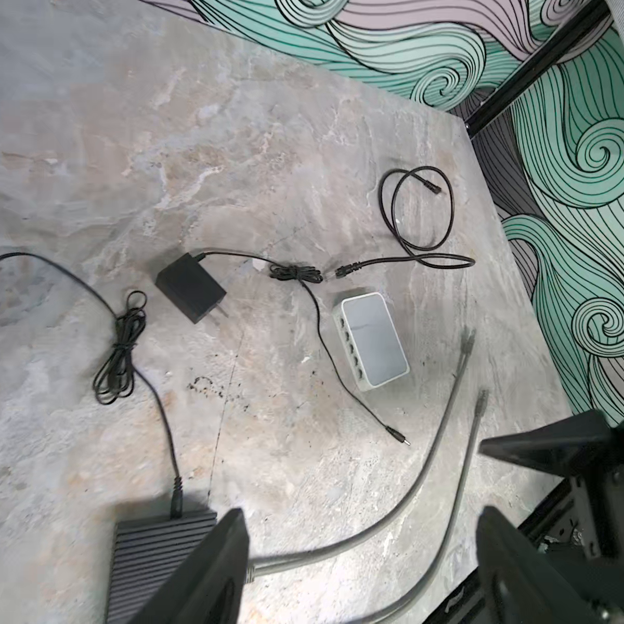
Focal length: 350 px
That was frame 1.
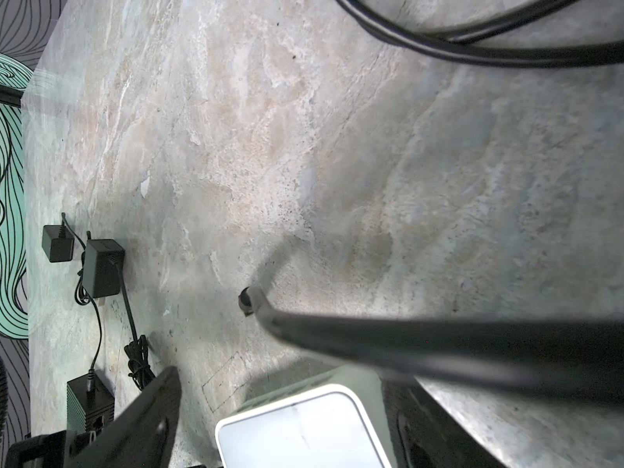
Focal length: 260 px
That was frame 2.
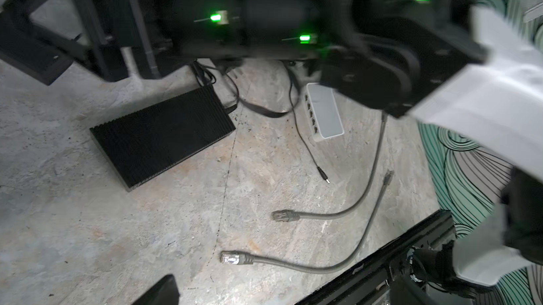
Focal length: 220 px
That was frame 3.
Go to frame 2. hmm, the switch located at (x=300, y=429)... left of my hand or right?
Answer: right
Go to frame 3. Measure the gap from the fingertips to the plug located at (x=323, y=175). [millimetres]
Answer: 330
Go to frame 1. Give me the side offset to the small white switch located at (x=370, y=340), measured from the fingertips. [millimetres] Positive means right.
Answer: 14
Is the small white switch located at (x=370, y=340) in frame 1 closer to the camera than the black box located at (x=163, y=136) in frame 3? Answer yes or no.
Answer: no
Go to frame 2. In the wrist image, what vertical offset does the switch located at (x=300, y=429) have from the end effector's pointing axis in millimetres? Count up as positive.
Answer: -47
